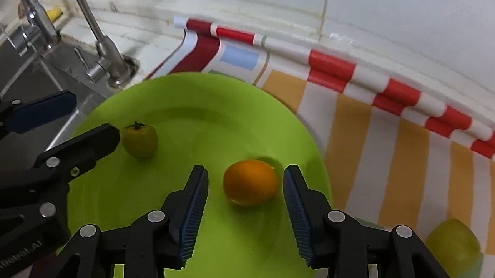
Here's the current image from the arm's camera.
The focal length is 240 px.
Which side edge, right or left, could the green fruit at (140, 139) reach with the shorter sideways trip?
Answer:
Left
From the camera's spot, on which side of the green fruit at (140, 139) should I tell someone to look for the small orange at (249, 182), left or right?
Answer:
Right
